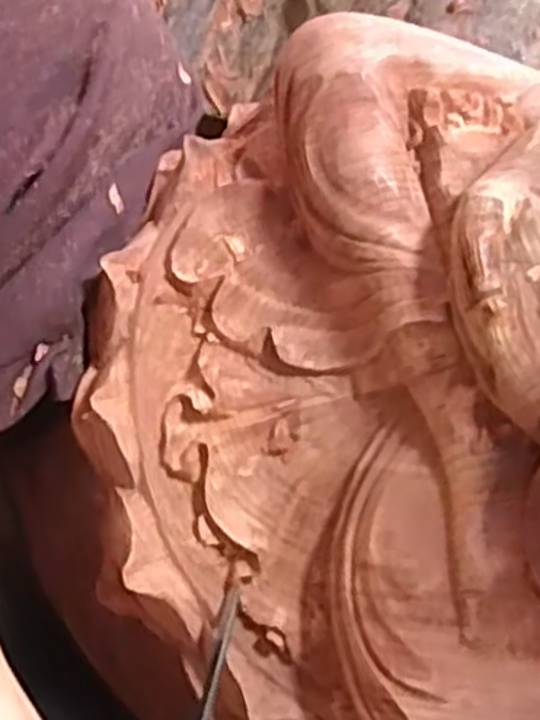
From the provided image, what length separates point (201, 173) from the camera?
0.29 m

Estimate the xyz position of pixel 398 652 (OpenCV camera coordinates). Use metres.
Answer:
(0.029, 0.066, 0.220)

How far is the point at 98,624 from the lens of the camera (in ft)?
1.06

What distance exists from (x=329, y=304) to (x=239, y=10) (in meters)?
0.22

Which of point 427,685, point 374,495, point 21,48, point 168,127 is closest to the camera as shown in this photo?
point 427,685

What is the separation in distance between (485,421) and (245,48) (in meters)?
0.25

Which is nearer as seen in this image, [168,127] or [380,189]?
[380,189]

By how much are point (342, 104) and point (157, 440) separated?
0.11m

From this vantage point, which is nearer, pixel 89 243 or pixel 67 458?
pixel 89 243

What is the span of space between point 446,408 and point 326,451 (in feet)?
0.13

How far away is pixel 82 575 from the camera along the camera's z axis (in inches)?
12.51

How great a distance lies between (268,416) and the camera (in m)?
0.26

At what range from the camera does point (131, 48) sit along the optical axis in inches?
10.90

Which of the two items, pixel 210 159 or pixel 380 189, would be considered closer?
pixel 380 189

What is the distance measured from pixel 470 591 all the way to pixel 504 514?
0.063 ft

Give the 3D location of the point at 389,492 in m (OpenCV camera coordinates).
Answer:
(0.029, 0.033, 0.236)

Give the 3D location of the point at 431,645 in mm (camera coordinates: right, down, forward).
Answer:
(36, 64, 218)

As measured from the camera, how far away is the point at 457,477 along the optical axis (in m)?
0.23

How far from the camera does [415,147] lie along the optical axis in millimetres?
250

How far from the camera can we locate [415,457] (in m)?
0.24

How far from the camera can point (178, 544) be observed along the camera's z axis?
253 mm

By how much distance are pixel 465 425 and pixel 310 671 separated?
7.9 centimetres

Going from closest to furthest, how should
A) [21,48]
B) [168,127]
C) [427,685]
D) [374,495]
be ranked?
[427,685], [374,495], [21,48], [168,127]
